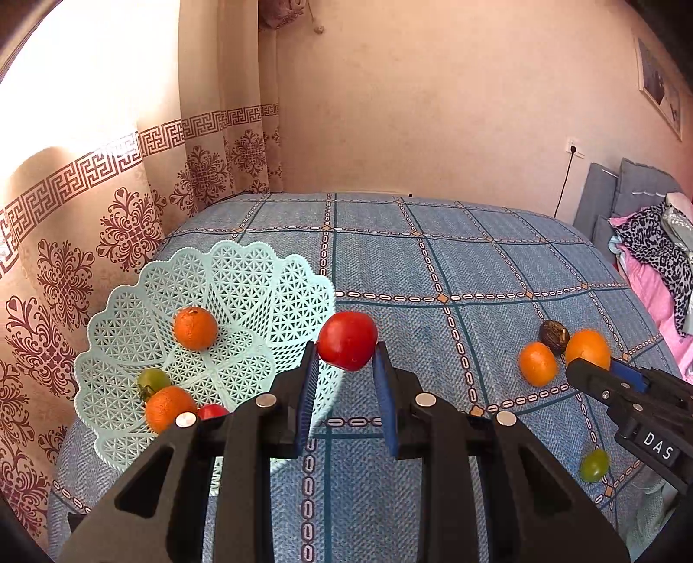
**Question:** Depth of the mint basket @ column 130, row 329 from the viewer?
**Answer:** 7.1 inches

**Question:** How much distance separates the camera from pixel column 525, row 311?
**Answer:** 10.2 inches

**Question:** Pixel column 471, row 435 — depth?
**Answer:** 2.5 inches

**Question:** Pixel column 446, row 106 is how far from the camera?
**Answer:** 35.0 inches

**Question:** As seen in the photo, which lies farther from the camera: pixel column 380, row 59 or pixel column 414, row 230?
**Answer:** pixel column 380, row 59

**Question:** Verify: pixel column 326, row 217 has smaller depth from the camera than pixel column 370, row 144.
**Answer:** yes

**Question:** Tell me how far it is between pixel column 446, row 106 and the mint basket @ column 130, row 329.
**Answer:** 48.6 inches

